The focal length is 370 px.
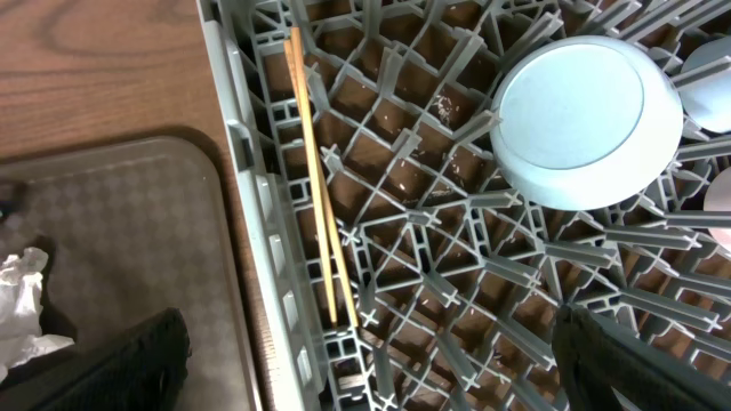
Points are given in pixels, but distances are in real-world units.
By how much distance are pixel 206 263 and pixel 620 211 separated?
354 mm

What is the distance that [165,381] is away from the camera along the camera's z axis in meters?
0.086

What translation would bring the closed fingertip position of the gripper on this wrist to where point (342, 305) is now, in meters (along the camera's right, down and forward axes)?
(-0.017, 0.051, 0.217)

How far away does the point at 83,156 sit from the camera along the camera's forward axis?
0.318 meters

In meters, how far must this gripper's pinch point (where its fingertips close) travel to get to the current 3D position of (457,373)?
0.179

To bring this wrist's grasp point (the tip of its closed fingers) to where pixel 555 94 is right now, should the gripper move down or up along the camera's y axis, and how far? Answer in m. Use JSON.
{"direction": "up", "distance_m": 0.105}

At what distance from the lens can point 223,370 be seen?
1.039 feet

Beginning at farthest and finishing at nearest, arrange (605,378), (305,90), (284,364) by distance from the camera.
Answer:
(305,90) → (284,364) → (605,378)

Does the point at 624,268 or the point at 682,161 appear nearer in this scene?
the point at 682,161

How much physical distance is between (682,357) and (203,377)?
41.2 cm

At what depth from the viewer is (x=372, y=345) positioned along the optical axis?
31.3 cm

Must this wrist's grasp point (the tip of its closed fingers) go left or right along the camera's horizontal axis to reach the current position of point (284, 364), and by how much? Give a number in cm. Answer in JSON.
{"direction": "left", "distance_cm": 4.6}

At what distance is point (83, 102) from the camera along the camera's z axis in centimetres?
32.3

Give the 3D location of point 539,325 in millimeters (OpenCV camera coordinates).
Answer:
(154, 106, 320)

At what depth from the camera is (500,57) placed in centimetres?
30.5

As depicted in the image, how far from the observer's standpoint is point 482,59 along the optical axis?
0.315 meters

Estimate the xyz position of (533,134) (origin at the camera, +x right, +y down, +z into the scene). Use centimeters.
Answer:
(11.1, -4.5, 23.9)

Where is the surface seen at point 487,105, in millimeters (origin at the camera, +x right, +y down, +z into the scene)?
(102, -80, 302)

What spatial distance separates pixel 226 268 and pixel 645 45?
0.408m

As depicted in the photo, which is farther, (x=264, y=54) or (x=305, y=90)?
(x=264, y=54)

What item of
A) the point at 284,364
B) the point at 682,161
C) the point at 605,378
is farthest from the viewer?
the point at 682,161

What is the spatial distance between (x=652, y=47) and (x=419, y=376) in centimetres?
34.4

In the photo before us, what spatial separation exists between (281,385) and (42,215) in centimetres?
25.4

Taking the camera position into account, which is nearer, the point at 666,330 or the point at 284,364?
the point at 284,364

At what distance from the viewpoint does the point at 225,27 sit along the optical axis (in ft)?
0.808

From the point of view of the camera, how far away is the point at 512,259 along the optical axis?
1.011 feet

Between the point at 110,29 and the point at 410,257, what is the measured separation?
1.085ft
